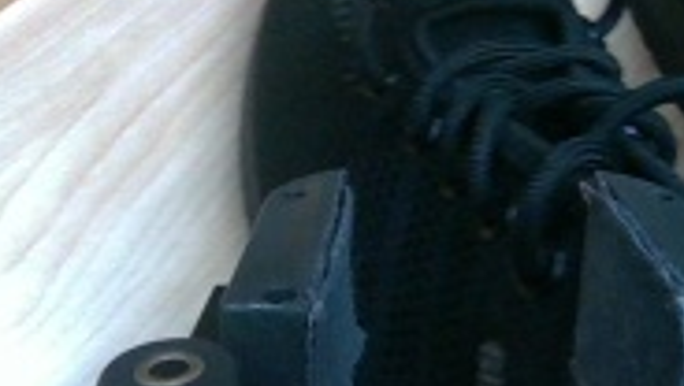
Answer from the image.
How much is the distance from the spot at [659, 27] to the spot at [198, 72]?
1) 72 millimeters 2) 307 millimeters 3) 148 millimeters 4) 635 millimeters
Answer: 3
In terms of distance to the camera, which is greater: the spot at [299, 131] or the spot at [239, 50]?
1) the spot at [239, 50] 2) the spot at [299, 131]
Answer: 1
the camera and the spot at [659, 27] more than 200 millimeters apart?
1) No 2) Yes
Answer: 2
distance camera the spot at [20, 50]
1) 257 millimeters 2) 422 millimeters 3) 157 millimeters 4) 692 millimeters
Answer: 1
I want to know how far the spot at [13, 302] is from the camera.
1) 55 millimeters 2) 224 millimeters 3) 27 millimeters 4) 111 millimeters
Answer: 2
depth of the spot at [265, 120]
1) 217 millimeters 2) 418 millimeters 3) 113 millimeters
Answer: 1
Distance of the spot at [239, 50] relative to the spot at [13, 302]?
1) 101 millimeters 2) 62 millimeters
Answer: 1
How far away from the viewer does the spot at [198, 72] sit?
1) 162 millimeters 2) 257 millimeters
Answer: 2
